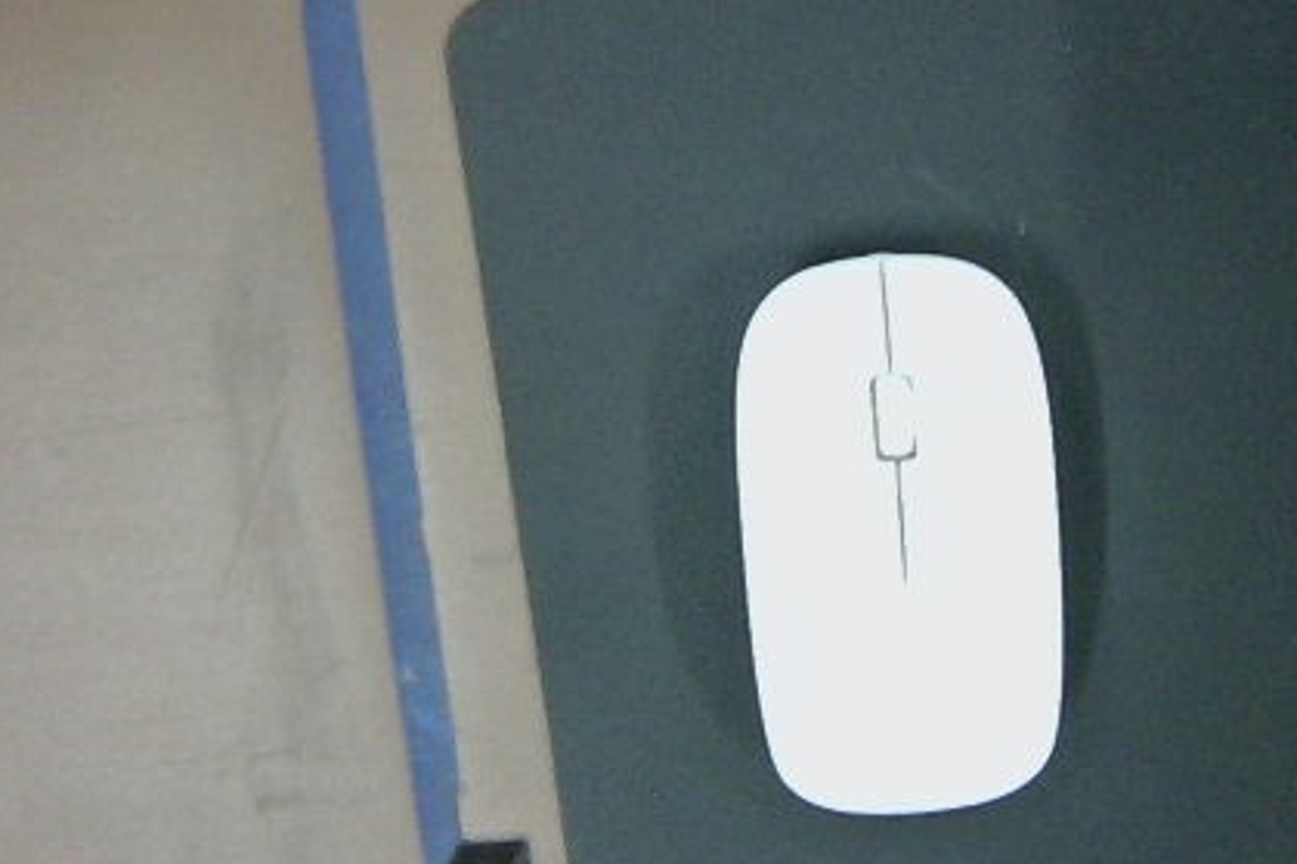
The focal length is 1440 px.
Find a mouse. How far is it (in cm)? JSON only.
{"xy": [896, 462], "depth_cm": 25.6}
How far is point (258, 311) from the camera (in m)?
0.267
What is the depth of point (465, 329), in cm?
27.0
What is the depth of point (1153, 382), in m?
0.277
